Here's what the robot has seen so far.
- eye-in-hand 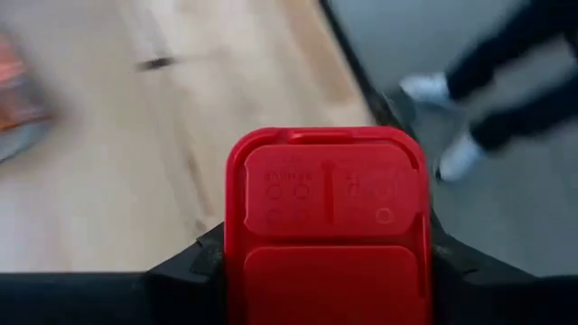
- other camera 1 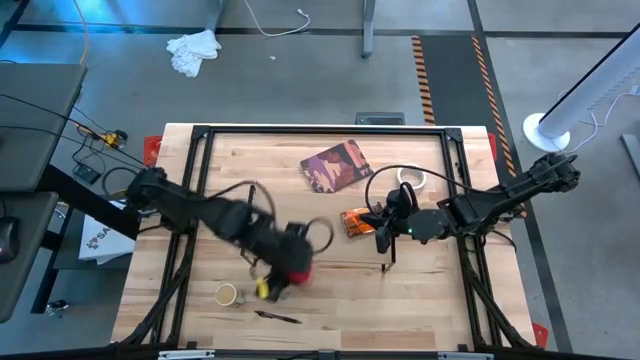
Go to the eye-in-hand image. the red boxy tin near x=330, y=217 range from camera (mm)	68
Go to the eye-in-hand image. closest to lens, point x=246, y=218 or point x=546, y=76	point x=246, y=218
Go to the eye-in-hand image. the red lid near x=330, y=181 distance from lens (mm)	69
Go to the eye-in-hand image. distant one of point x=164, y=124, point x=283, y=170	point x=164, y=124
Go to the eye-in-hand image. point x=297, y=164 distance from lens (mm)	69
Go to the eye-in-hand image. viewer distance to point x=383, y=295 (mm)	66
